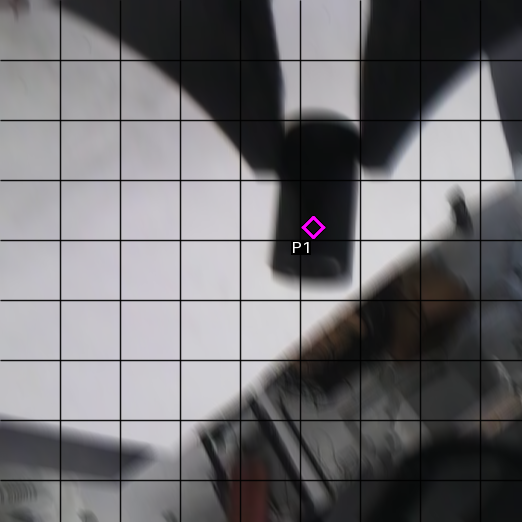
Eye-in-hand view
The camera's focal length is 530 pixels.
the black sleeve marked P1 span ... 3.6 centimeters
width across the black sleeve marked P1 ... 1.6 centimeters
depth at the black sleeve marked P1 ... 10.8 centimeters
